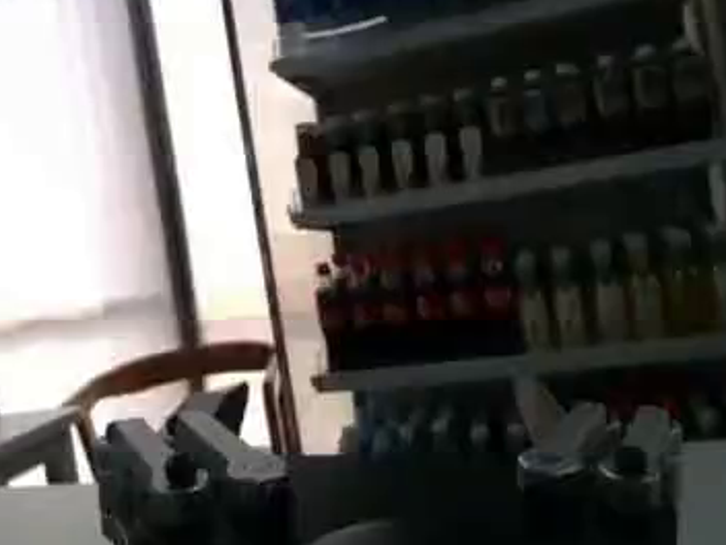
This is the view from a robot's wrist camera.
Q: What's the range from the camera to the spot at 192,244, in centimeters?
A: about 227.8 cm
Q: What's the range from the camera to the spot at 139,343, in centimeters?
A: about 237.3 cm
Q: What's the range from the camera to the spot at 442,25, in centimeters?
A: about 139.2 cm
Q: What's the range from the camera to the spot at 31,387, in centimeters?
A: about 252.5 cm
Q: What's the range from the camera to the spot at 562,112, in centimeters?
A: about 135.6 cm
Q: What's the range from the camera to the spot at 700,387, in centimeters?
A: about 139.3 cm
